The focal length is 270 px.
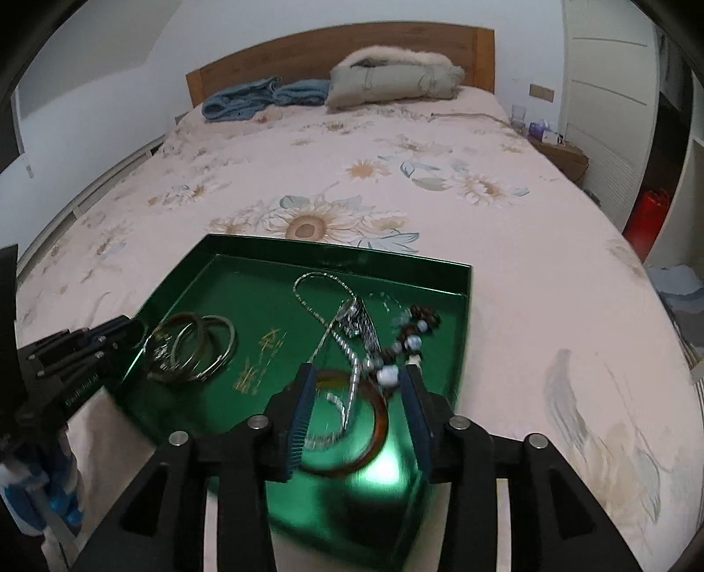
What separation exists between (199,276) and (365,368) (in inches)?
9.19

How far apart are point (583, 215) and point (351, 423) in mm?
452

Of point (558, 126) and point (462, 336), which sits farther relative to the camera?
point (558, 126)

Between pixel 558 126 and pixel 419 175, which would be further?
pixel 558 126

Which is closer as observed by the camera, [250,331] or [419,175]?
[250,331]

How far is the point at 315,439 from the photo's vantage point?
156mm

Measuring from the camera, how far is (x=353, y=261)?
0.802ft

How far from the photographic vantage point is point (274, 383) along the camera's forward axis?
18.9 cm

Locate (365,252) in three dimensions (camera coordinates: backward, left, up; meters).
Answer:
(-0.234, -0.006, 0.041)

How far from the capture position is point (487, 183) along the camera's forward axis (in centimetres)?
38.1

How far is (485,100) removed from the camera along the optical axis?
81.0cm

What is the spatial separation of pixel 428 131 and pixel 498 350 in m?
0.673

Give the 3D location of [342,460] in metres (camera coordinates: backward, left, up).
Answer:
(-0.145, 0.010, -0.098)

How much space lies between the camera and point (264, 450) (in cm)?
6.8

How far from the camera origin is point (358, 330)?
8.12 inches

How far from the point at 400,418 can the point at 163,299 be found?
0.268 metres

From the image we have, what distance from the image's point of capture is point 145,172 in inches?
33.38
